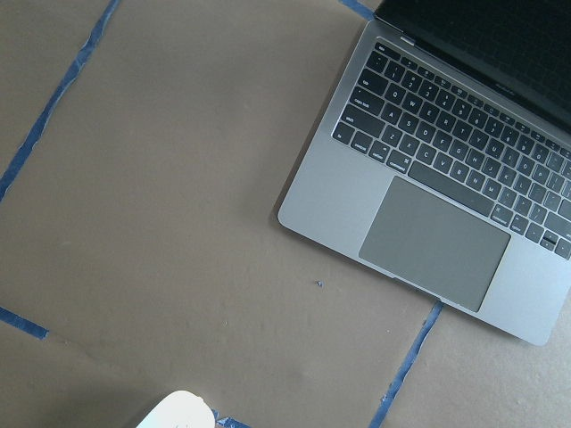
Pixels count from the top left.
the spot at pixel x=474, y=217 depth value: 0.408 m
the spot at pixel x=156, y=16 range from camera: 0.366 m
the spot at pixel x=483, y=337 distance to camera: 0.418 m
the spot at pixel x=500, y=54 camera distance: 0.410 m
range to the spot at pixel x=476, y=148: 0.408 m
distance the spot at pixel x=156, y=16 to the spot at pixel x=474, y=217: 0.351 m
the spot at pixel x=525, y=103 observed depth: 0.415 m
the spot at pixel x=550, y=304 observed depth: 0.423 m
